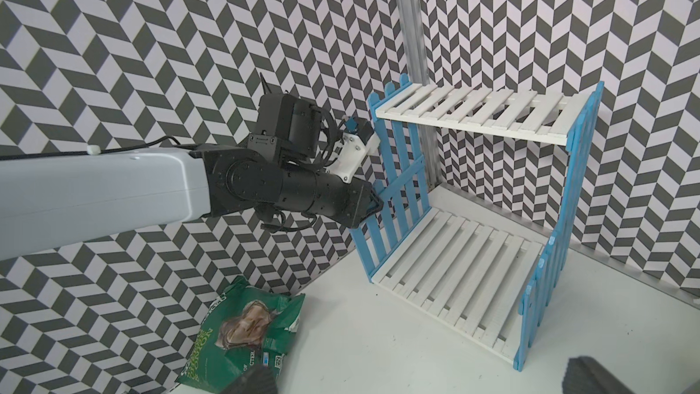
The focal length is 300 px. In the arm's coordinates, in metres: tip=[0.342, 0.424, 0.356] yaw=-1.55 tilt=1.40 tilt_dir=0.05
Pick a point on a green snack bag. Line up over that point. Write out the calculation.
Green snack bag: pixel (247, 338)
Spot straight below the gripper: below the image
Offset right in the image ≈ -0.278 m
Offset up in the image ≈ 0.195 m
Image right, in the arm's axes = (cos(yaw), sin(yaw)) = (cos(-1.55), sin(-1.55)) = (0.021, -1.000)
Image up, in the arm's axes = (-sin(yaw), cos(yaw)) = (1.000, 0.021)
Move = offset right · image right + offset up · image up = -0.278 · (0.021, -1.000) + 0.195 · (1.000, 0.021) = (0.189, 0.282) m
New position = tip + move = (0.342, 0.424) + (0.189, 0.282) = (0.531, 0.706) m
Distance to move = √(0.189² + 0.282²) = 0.339 m
Lined up before the move (within 0.02 m)? 0.339 ≥ 0.02, so no
